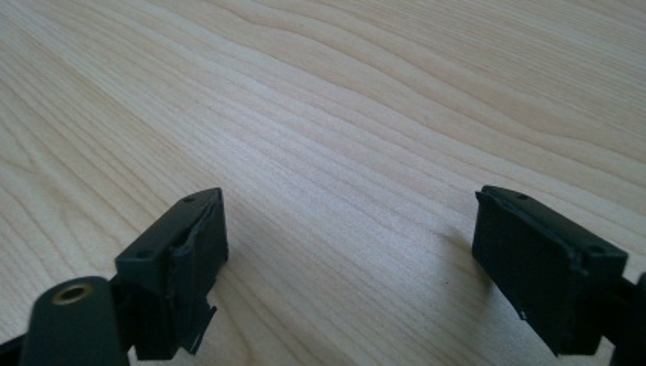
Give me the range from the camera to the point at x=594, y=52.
0.148 m

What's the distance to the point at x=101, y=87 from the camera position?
0.138 m

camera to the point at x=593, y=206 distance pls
0.113 m

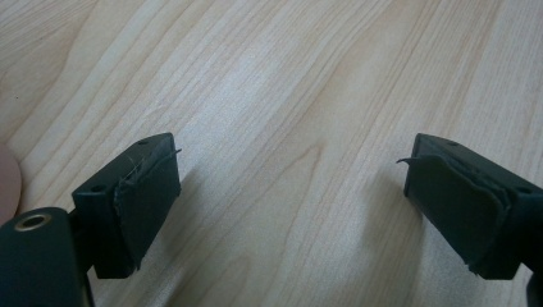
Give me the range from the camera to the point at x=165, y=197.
0.083 m

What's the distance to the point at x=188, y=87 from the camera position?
0.119 m

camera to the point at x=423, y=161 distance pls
0.081 m

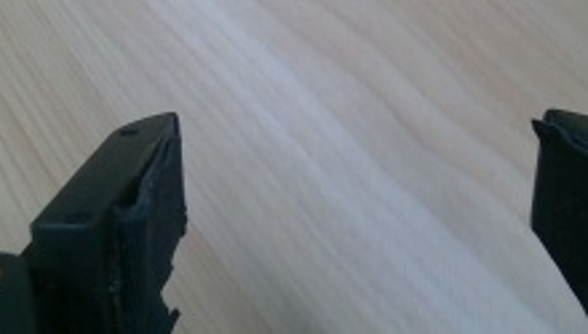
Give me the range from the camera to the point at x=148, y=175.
0.079 m

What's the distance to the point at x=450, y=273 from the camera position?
0.164 m

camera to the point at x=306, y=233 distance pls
0.160 m

